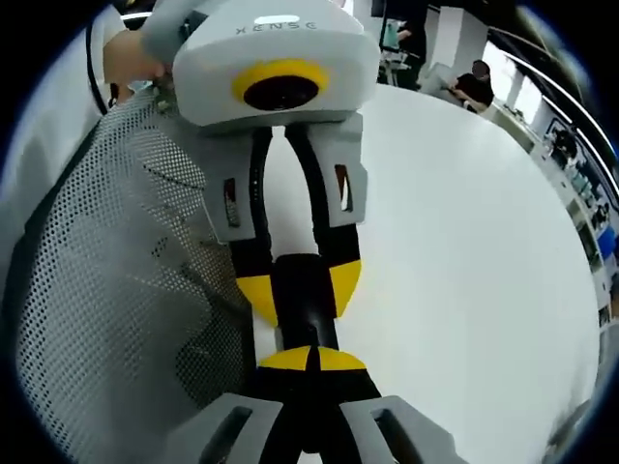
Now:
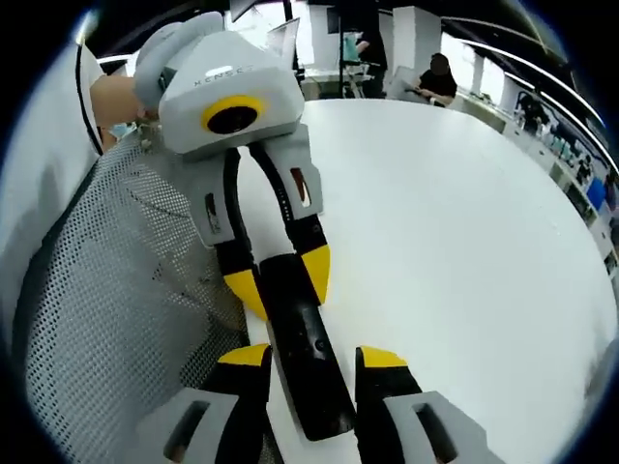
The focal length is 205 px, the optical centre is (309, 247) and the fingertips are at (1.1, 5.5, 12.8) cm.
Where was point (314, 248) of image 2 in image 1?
[345, 262]
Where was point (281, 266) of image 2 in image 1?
[300, 269]
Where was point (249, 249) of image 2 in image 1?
[268, 247]
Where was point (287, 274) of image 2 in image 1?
[306, 279]
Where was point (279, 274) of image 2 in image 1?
[297, 279]
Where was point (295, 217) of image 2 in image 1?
[331, 225]
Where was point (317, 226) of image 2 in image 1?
[355, 239]
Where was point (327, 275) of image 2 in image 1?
[352, 291]
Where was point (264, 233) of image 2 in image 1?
[283, 224]
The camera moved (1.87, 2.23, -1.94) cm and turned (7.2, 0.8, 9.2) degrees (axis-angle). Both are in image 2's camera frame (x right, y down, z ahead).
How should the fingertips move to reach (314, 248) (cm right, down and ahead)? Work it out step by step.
Match in image 1: (345, 262)
Lens distortion: small
Without the rotation = (345, 262) rotated by (-7.2, -0.8, -9.2) degrees = (347, 282)
Parallax in y = 282 − 248 = 34 px
Pixels from centre = 282 − 247 = 35 px
Depth = (focal length × move down − pixels from centre × move ahead) ÷ parallax = (205 × 2.23 − 35 × (-1.94)) ÷ 34 = (457.15 − (-67.9)) ÷ 34 = 525.05 ÷ 34 = 15.4 cm
Right of the camera = (x − centre x) × depth ÷ focal length = (314 − 309) × 15.4 ÷ 205 = 0.4 cm
Down from the camera = (y − centre y) × depth ÷ focal length = (248 − 247) × 15.4 ÷ 205 = 0.1 cm
Offset = (right, down, depth) − fingertips = (0.4, 0.1, 15.4) − (1.1, 5.5, 12.8) = (-0.7, -5.4, 2.6) cm
Between the fingers? no
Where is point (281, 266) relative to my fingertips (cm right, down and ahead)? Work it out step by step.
Match in image 1: (300, 269)
Lens distortion: small
Without the rotation = (300, 269) rotated by (-7.2, -0.8, -9.2) degrees = (303, 297)
Parallax in y = 297 − 266 = 31 px
Pixels from centre = 297 − 247 = 50 px
Depth = (focal length × move down − pixels from centre × move ahead) ÷ parallax = (205 × 2.23 − 50 × (-1.94)) ÷ 31 = (457.15 − (-97)) ÷ 31 = 554.15 ÷ 31 = 17.9 cm
Right of the camera = (x − centre x) × depth ÷ focal length = (281 − 309) × 17.9 ÷ 205 = -2.4 cm
Down from the camera = (y − centre y) × depth ÷ focal length = (266 − 247) × 17.9 ÷ 205 = 1.7 cm
Offset = (right, down, depth) − fingertips = (-2.4, 1.7, 17.9) − (1.1, 5.5, 12.8) = (-3.5, -3.8, 5.1) cm
Between the fingers? no
